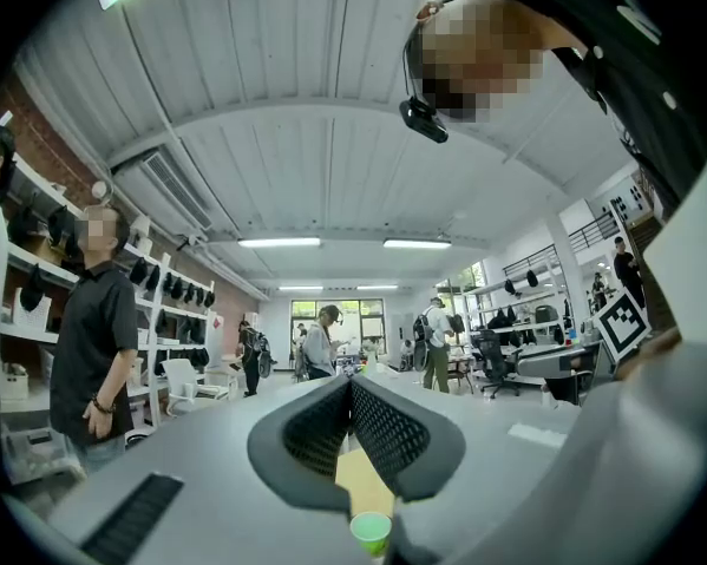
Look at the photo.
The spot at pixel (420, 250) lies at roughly 3702 mm from the camera.
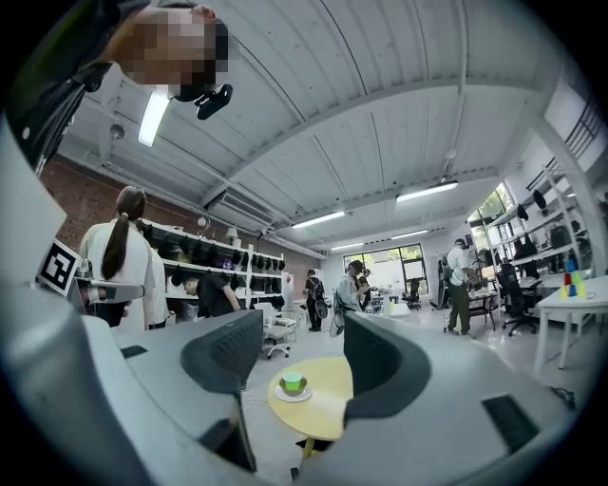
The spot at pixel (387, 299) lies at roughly 1445 mm from the camera.
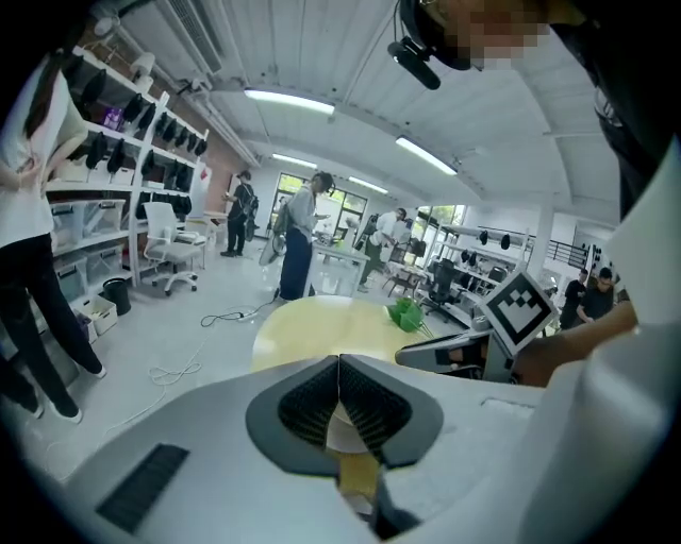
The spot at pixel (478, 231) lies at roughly 2437 mm from the camera.
